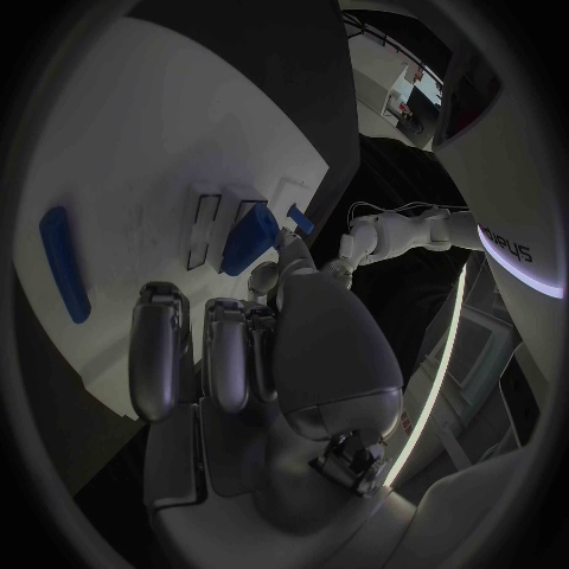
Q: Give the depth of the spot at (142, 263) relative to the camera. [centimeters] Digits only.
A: 9
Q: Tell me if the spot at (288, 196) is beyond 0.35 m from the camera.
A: no
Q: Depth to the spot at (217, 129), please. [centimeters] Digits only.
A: 8
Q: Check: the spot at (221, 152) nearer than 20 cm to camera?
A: yes
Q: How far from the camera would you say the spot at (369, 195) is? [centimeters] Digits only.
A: 98
